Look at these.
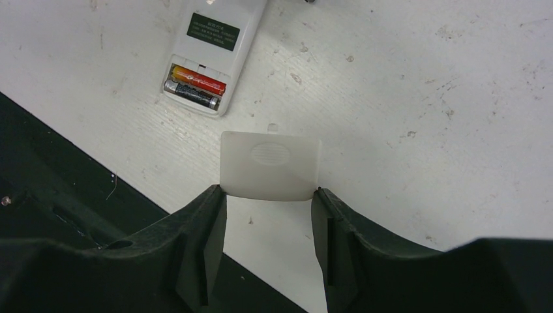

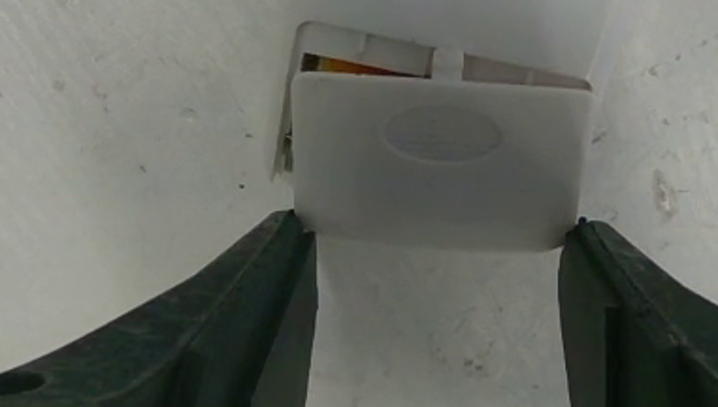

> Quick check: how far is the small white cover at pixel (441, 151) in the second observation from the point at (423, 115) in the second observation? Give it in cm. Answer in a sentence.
It's about 0.7 centimeters.
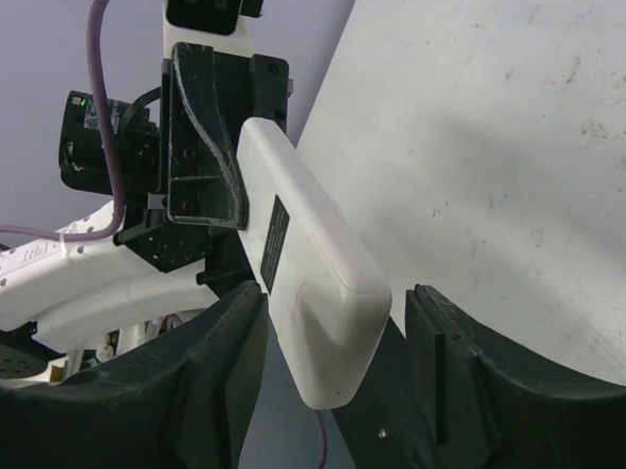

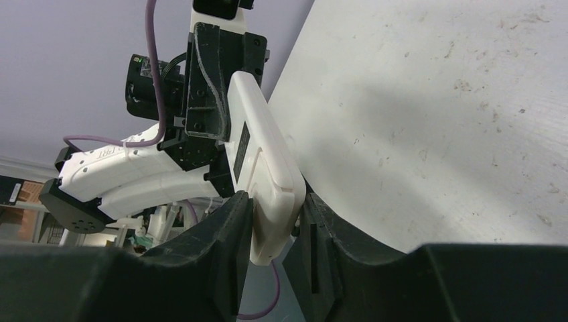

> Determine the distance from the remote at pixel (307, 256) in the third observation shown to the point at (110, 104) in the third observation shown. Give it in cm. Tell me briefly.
About 23.7 centimeters, straight-line.
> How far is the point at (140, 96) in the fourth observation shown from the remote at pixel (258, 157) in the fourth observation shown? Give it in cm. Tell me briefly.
Estimated: 24.2 centimeters.
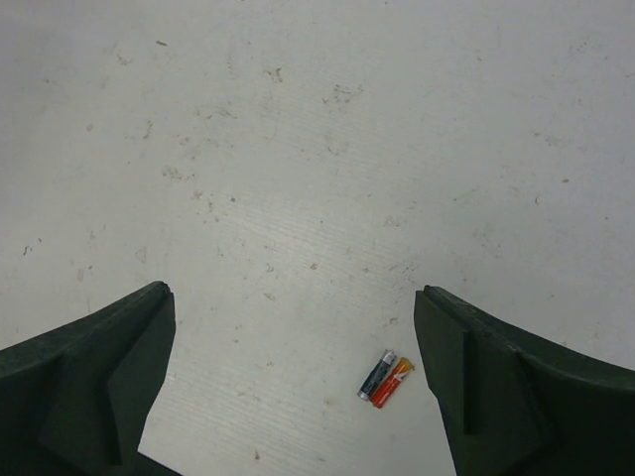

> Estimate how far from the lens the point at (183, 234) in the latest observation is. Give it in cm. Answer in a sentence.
The depth is 37.8 centimeters.
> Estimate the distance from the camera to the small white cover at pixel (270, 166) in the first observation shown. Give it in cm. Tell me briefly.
Maybe 13.8 centimeters.
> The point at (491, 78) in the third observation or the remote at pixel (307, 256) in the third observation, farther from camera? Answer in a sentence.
I'd go with the point at (491, 78) in the third observation.
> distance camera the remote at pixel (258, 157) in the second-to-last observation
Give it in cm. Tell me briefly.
14.4 centimeters from the camera.
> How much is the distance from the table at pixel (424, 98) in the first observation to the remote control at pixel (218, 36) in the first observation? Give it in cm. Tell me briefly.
About 16.7 centimeters apart.
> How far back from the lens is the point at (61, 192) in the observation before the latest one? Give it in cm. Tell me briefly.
About 42.8 centimeters from the camera.
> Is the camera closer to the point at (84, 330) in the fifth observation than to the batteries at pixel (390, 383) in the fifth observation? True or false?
true
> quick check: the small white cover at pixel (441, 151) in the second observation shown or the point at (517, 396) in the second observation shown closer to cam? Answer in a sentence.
That's the small white cover at pixel (441, 151) in the second observation shown.
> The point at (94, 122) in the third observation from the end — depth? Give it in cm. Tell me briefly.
Close to 32.2 centimeters.
